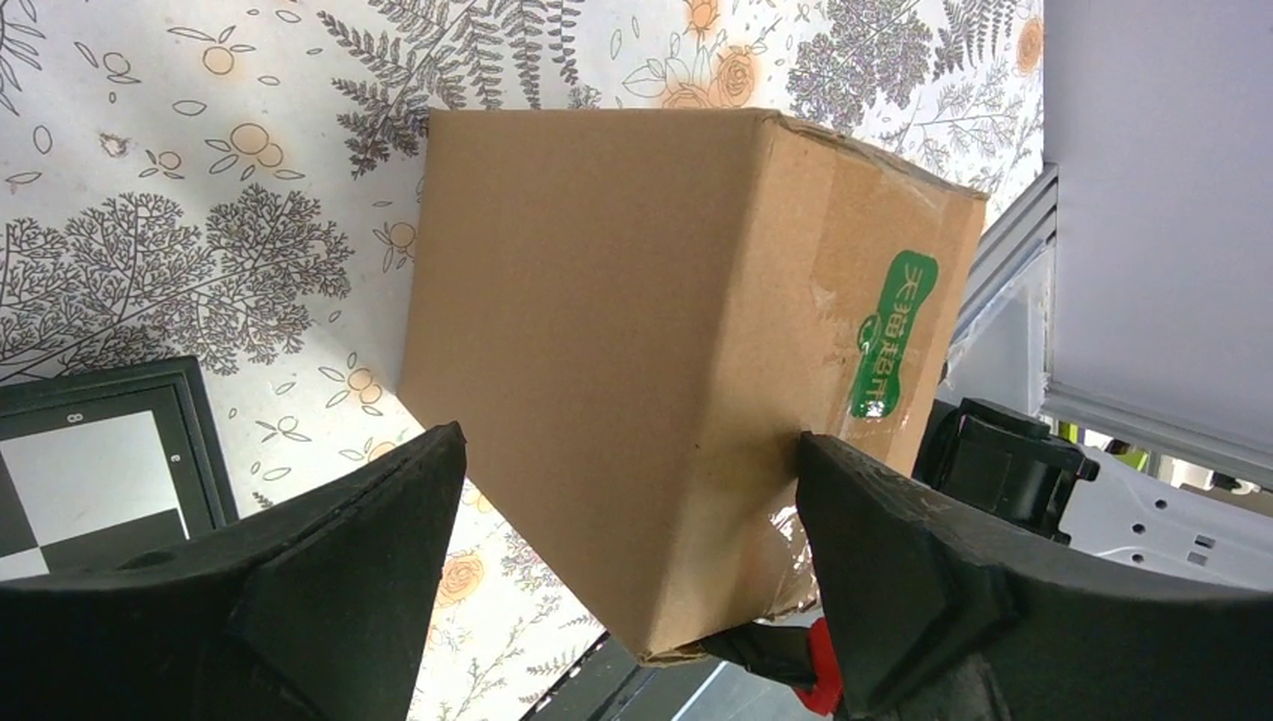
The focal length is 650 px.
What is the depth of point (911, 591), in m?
0.089
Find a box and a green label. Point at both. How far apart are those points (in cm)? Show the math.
Box: pixel (691, 266), depth ≈ 12.7 cm
Green label: pixel (913, 271), depth ≈ 15.5 cm
Difference in the image plane ≈ 5.6 cm
Depth difference = 15.5 - 12.7 = 2.8 cm
Total distance = √(difference in the image plane² + depth difference²) = √(5.6² + 2.8²) = 6.3 cm
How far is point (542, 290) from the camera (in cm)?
17.1
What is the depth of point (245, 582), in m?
0.067
